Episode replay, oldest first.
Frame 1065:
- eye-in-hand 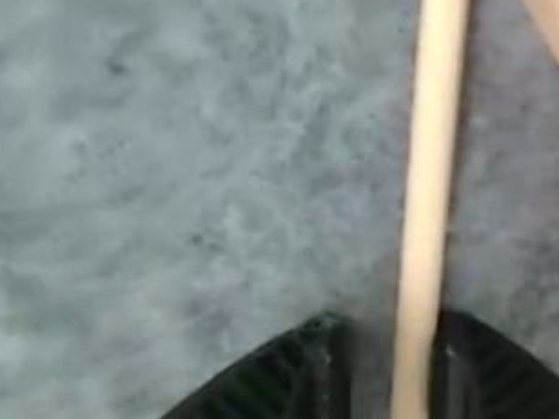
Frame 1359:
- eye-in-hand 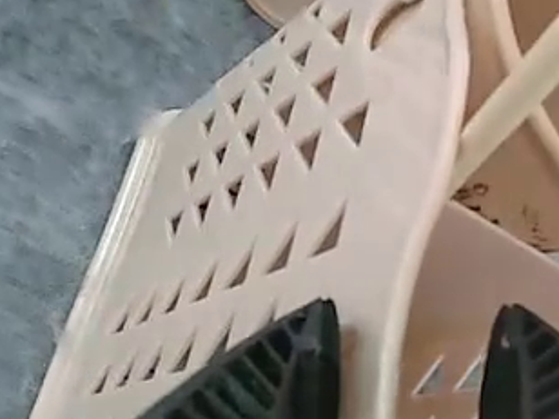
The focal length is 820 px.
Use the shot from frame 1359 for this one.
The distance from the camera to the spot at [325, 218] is 152 mm.
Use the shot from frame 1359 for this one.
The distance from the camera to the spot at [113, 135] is 271 mm.
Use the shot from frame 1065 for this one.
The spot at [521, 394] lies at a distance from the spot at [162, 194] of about 53 mm.
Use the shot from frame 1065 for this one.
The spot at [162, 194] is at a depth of 109 mm.
